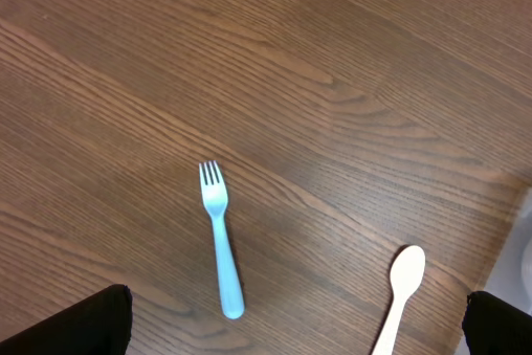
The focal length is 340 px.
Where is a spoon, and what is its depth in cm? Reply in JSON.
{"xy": [407, 269], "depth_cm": 34.6}
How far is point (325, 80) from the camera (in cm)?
36.9
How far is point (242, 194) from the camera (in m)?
0.354
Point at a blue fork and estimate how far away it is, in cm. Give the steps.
Location: (214, 192)
Opposite edges: (209, 161), (235, 318)
Apparent span = √((235 − 209)² + (318 − 161)²) = 159 px
Actual span ≈ 15.9 cm
Depth = focal length × actual span ÷ apparent span = 340 × 15.9 ÷ 159 = 34.0 cm
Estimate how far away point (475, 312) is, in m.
0.090
